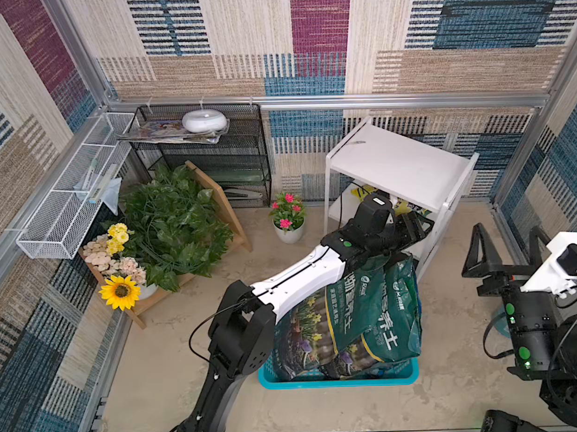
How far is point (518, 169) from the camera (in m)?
1.137
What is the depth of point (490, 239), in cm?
49.5
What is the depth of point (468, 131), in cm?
106.7
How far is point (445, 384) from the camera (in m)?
0.853
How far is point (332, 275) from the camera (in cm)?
63.8
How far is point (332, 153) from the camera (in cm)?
82.2
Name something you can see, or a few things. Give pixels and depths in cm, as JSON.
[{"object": "teal round canister", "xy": [501, 312], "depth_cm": 49.1}, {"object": "teal plastic basket", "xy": [274, 373], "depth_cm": 83.1}, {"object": "white three-tier shelf", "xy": [420, 174], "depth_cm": 81.1}, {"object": "wooden plant stand", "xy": [238, 235], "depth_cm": 102.5}, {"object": "green leafy plant", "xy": [173, 225], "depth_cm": 86.2}, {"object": "magazine on black shelf", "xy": [169, 132], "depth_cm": 90.6}]
